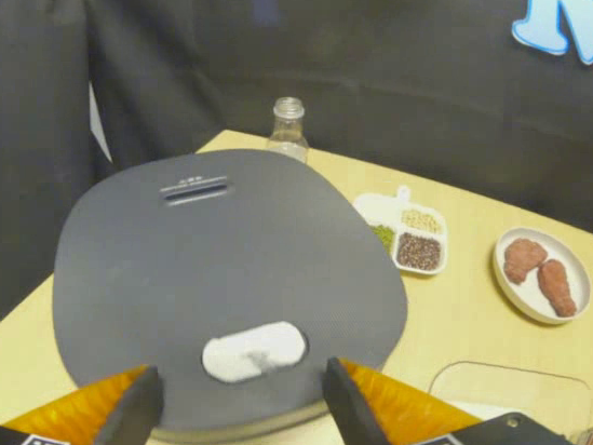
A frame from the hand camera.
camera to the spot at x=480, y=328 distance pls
17.3 inches
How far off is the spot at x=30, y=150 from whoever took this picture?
25.6 inches
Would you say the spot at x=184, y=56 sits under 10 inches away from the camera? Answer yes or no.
no
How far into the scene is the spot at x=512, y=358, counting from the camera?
15.5 inches
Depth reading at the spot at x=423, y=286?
19.9 inches
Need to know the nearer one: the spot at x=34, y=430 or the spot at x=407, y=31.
the spot at x=34, y=430
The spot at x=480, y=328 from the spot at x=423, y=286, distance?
4.7 inches
